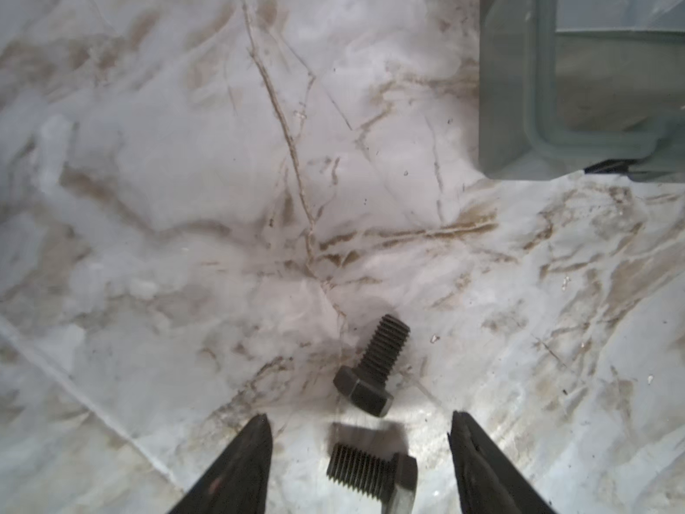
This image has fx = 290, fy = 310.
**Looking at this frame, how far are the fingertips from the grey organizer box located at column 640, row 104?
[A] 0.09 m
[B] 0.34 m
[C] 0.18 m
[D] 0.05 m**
[C] 0.18 m

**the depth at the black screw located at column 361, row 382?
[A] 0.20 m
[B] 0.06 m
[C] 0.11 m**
[C] 0.11 m

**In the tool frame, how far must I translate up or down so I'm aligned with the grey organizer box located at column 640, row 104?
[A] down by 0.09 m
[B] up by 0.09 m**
[B] up by 0.09 m

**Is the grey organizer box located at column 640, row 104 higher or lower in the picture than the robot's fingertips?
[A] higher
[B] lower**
[A] higher

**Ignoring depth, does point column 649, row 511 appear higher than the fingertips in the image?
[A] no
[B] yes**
[A] no

